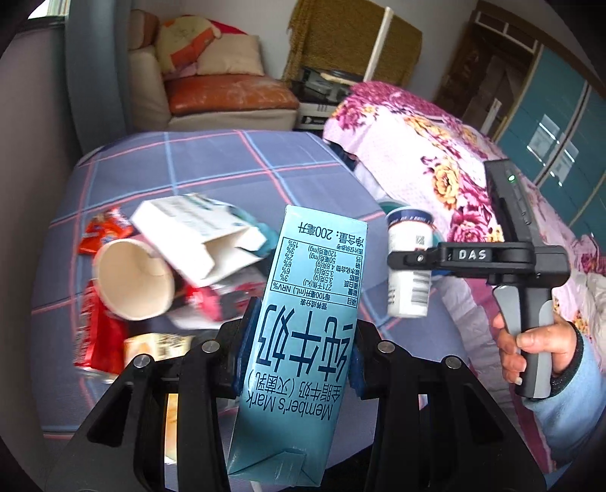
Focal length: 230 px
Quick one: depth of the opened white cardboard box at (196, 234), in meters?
0.17
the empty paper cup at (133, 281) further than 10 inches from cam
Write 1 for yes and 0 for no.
0
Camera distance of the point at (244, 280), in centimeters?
19
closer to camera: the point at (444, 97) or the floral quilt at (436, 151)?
floral quilt at (436, 151)
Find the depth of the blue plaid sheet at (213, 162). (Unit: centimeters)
38
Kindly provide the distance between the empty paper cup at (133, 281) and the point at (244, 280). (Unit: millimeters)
116
